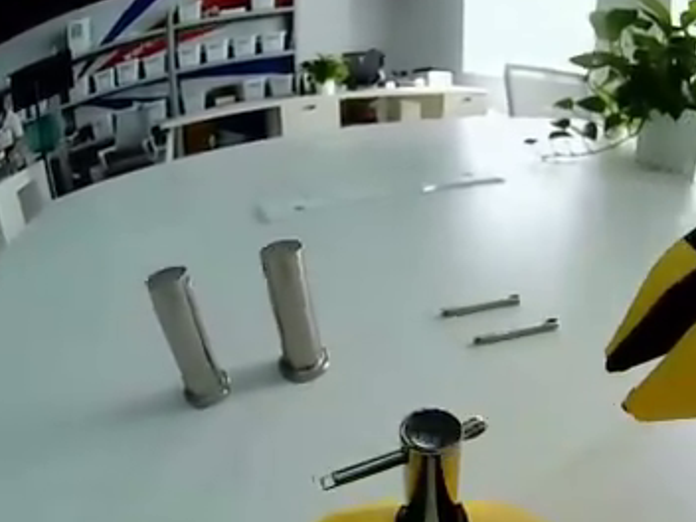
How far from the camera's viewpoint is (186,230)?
1.399ft

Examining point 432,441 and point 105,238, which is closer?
point 432,441

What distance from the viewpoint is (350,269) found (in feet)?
0.99

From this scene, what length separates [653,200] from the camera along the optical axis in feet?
1.43

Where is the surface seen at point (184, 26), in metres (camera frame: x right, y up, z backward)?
(-2.010, 2.774, -4.131)

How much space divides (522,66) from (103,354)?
1.69 metres

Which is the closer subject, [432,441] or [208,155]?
[432,441]

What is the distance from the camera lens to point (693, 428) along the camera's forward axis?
13.3 cm

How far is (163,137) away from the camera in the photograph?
4.16m

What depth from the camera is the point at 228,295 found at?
0.29 m

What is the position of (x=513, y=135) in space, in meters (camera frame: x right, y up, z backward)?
(0.347, 0.285, -0.841)

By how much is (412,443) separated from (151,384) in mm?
177

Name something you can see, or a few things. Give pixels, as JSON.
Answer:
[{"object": "cotter pin", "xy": [366, 469]}]

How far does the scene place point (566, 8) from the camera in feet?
8.37

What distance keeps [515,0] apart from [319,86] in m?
1.93

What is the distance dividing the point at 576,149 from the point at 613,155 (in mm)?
84

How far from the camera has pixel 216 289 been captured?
0.30 meters

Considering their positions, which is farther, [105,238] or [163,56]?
[163,56]
